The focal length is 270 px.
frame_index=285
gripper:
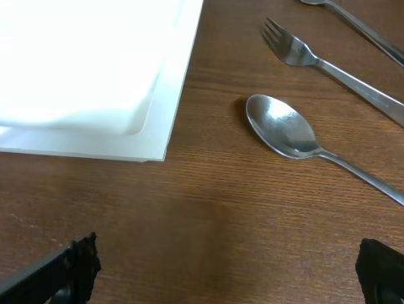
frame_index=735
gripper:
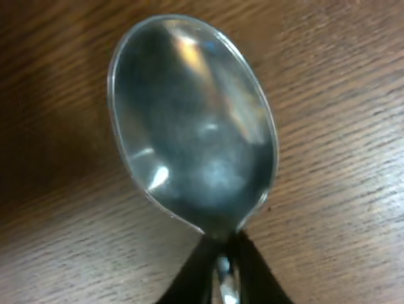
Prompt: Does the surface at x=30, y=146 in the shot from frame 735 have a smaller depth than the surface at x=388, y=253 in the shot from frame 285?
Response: No.

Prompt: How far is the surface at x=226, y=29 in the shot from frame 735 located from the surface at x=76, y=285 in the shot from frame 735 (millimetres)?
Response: 111 mm.

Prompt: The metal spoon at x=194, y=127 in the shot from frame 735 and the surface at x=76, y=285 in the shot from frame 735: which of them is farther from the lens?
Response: The surface at x=76, y=285 in the shot from frame 735.

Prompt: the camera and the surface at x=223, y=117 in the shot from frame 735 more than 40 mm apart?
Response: Yes.

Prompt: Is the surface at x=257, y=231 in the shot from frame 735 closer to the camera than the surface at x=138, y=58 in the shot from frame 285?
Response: Yes.

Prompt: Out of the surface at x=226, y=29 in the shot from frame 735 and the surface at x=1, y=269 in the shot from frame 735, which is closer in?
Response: The surface at x=226, y=29 in the shot from frame 735.

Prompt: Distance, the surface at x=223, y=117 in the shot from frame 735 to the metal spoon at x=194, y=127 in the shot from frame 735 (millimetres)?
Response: 10 mm.

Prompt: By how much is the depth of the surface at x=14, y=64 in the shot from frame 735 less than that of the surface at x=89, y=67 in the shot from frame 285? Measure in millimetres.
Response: 201 mm.

